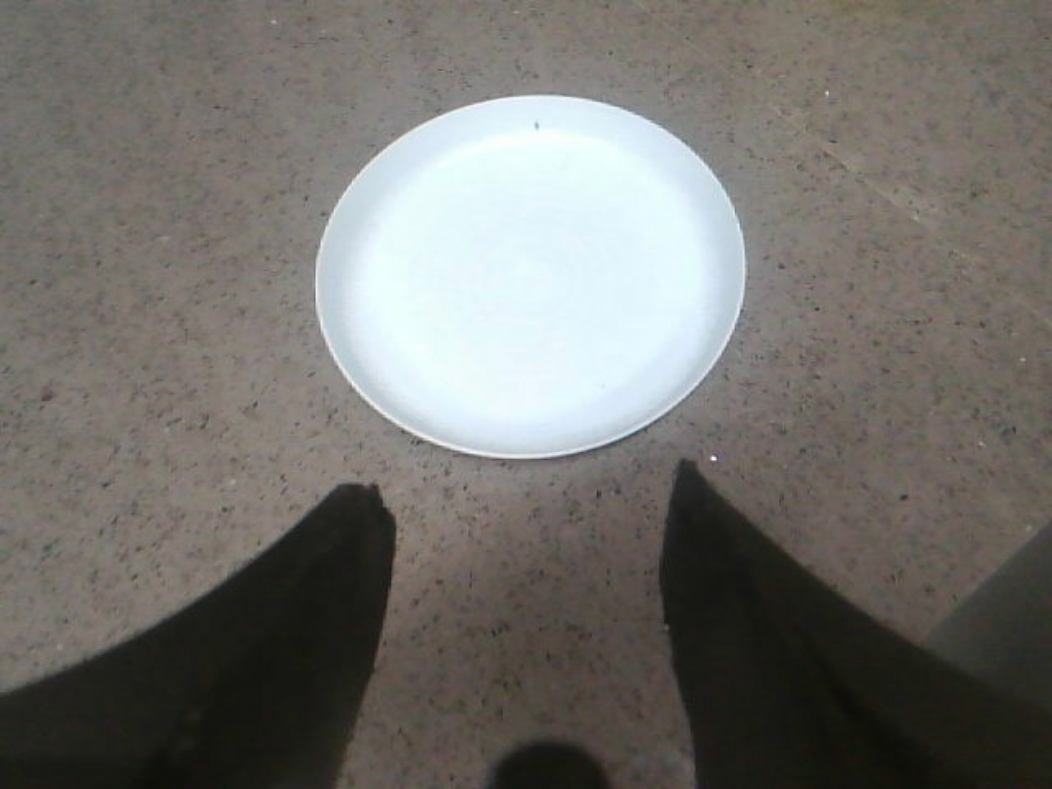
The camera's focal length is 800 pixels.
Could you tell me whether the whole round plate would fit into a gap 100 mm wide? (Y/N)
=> N
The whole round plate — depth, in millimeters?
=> 360 mm
